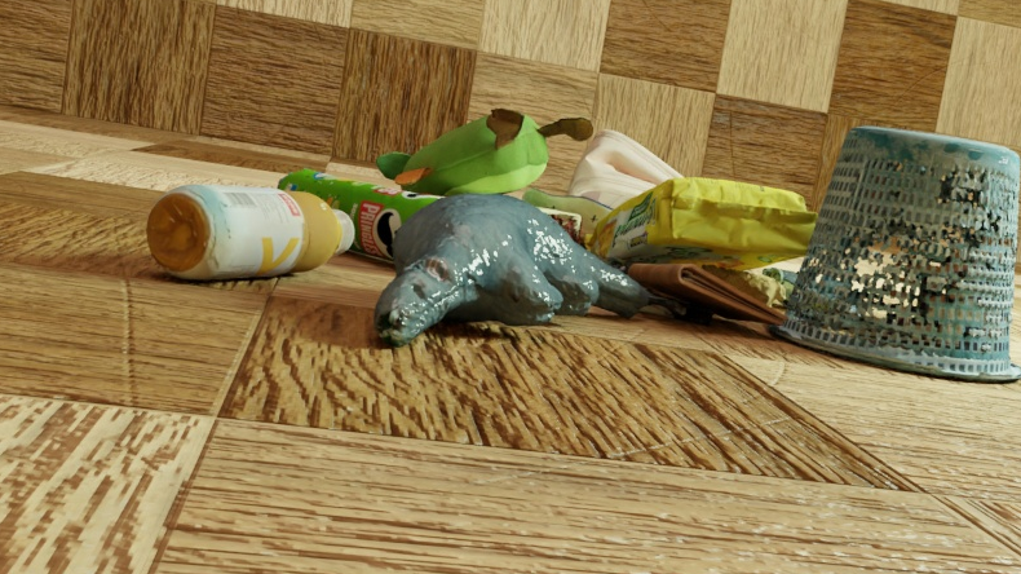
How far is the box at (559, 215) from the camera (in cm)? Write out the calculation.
Endpoints: (426, 196), (583, 234)
Real size: about 16.9 cm
Size in the image = sqrt((583 - 426)^2 + (234 - 196)^2) = 162 px
Focal length: about 1190 px
Distance = focal length * real size / size in the image = 1190 * 16.9 / 162 = 124.1 cm
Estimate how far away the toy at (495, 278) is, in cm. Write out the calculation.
Endpoints: (376, 330), (650, 295)
Real size: about 20.3 cm
Size in the image = sqrt((650 - 376)^2 + (330 - 295)^2) = 276 px
Distance = focal length * real size / size in the image = 1190 * 20.3 / 276 = 87.5 cm
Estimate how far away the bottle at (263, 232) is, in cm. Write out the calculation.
Endpoints: (145, 232), (355, 232)
Real size: about 15.8 cm
Size in the image = 355 - 145 = 210 px
Distance = focal length * real size / size in the image = 1190 * 15.8 / 210 = 89.5 cm
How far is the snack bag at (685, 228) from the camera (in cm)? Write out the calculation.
Endpoints: (594, 222), (813, 230)
Real size: about 22.1 cm
Size in the image = sqrt((813 - 594)^2 + (230 - 222)^2) = 219 px
Distance = focal length * real size / size in the image = 1190 * 22.1 / 219 = 120.1 cm
